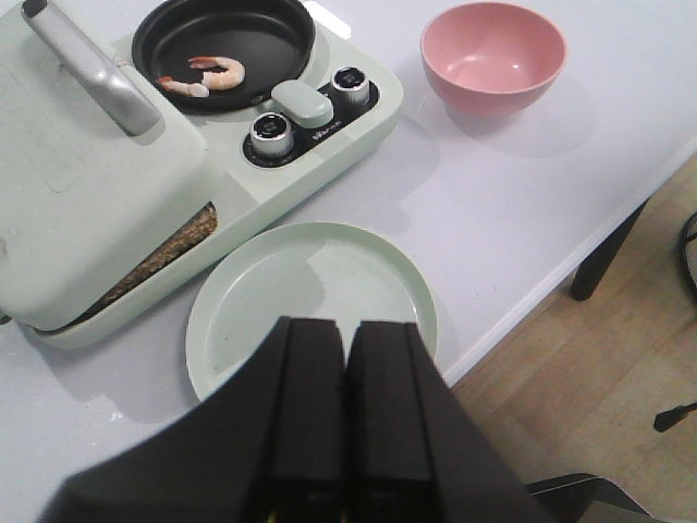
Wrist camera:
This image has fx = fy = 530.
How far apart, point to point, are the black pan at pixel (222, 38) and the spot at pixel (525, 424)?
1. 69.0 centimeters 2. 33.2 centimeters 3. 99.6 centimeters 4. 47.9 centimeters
3
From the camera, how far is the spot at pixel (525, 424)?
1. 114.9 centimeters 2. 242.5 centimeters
1
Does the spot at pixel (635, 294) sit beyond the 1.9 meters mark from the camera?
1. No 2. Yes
1
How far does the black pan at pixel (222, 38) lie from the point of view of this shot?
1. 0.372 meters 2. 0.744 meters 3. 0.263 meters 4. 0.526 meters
4
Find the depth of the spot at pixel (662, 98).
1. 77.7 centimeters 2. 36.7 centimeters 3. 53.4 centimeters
3
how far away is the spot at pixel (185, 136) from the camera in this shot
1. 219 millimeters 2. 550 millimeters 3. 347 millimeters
3
